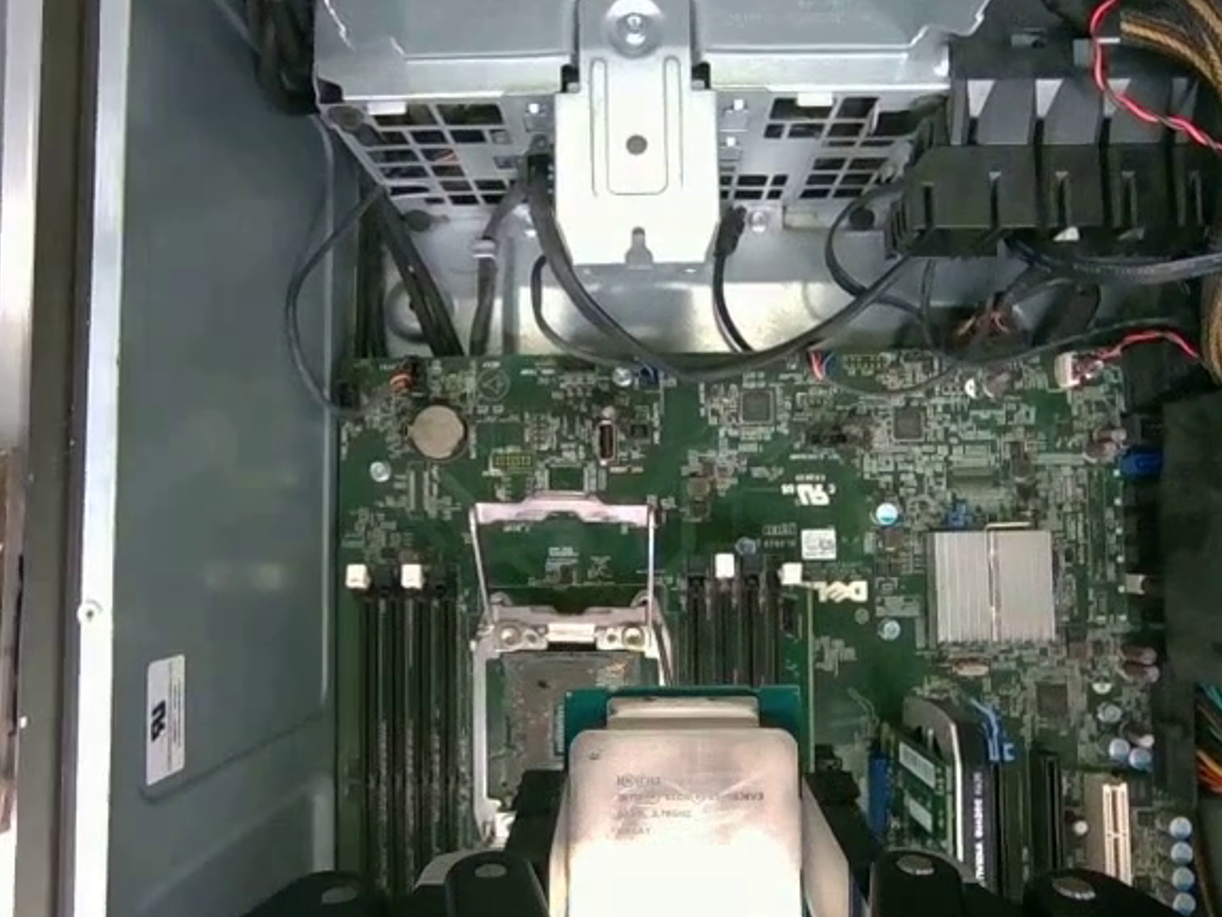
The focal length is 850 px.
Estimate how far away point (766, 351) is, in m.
0.320
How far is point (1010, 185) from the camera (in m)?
0.253
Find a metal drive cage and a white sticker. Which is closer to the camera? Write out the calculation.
Metal drive cage: at (646, 90), depth ≈ 25.0 cm
White sticker: at (162, 718), depth ≈ 21.1 cm
Comparison: 21.1 < 25.0
Closer to the camera: white sticker
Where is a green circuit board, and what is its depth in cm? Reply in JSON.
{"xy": [860, 451], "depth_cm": 32.4}
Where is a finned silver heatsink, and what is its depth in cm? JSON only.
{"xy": [993, 584], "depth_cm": 31.2}
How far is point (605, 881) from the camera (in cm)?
15.2
